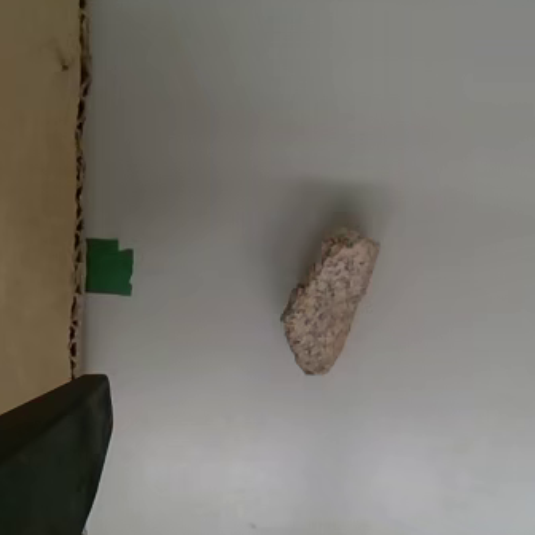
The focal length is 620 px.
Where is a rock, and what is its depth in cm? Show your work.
Position in the image: (319, 316)
Opposite edges: (298, 366), (353, 231)
Size in pixels = sqrt((353 - 298)**2 + (366 - 231)**2) = 146 px
Actual size ~ 6.3 cm
Distance from the camera = focal length * actual size / size in pixels = 620 * 6.3 / 146 = 26.8 cm
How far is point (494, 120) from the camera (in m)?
0.262
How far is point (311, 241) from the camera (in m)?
0.279
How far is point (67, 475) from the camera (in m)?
0.089
